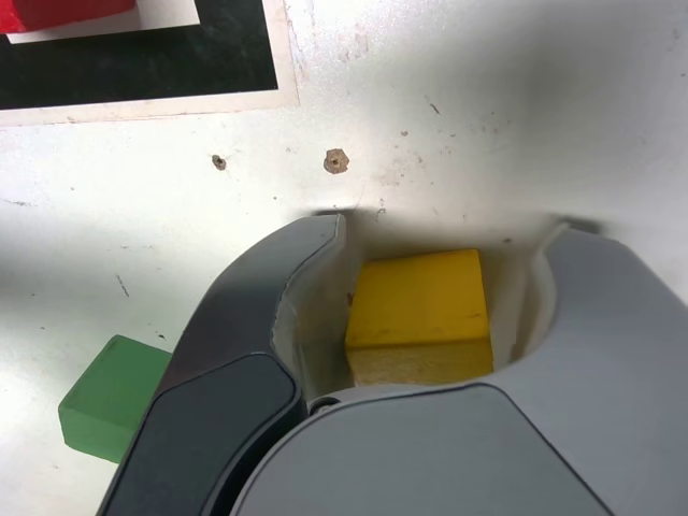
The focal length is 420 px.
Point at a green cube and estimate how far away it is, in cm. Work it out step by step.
Pixel: (106, 396)
Endpoints: (81, 451), (136, 341)
Size in pixels = √((136 - 81)² + (451 - 341)²) = 123 px
Real size ≈ 5.4 cm
Distance from the camera = focal length × real size / size in pixels = 420 × 5.4 / 123 = 18.4 cm
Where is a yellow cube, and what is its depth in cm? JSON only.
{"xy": [419, 300], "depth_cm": 12.4}
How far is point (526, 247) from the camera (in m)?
0.137
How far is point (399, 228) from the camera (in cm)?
14.0
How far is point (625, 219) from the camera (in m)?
0.125
